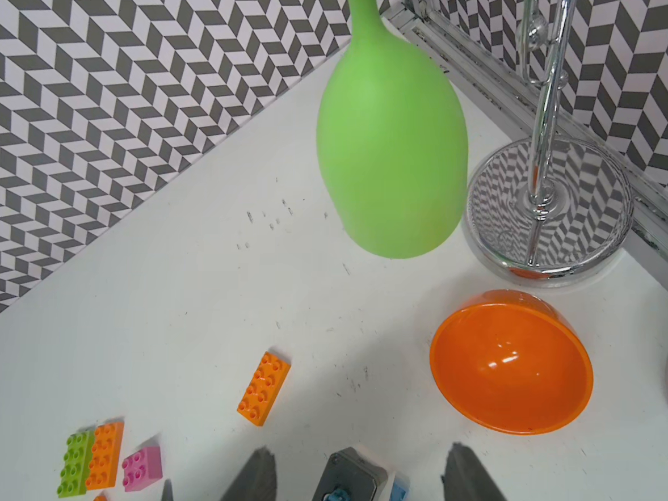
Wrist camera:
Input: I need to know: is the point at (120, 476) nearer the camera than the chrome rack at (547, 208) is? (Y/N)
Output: N
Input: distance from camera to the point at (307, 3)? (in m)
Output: About 0.55 metres
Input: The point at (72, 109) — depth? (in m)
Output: About 0.50 metres
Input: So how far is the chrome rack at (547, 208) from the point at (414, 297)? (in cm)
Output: About 13 centimetres
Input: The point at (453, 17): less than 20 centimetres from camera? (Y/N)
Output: N
